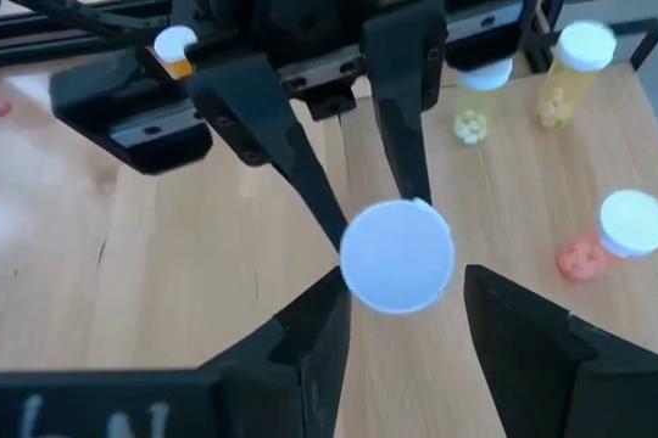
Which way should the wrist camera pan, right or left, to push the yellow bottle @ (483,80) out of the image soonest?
left
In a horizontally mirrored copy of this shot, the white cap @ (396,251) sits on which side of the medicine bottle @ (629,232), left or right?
right
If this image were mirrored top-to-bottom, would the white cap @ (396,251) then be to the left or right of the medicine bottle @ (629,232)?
left
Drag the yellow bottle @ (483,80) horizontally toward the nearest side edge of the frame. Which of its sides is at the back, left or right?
left
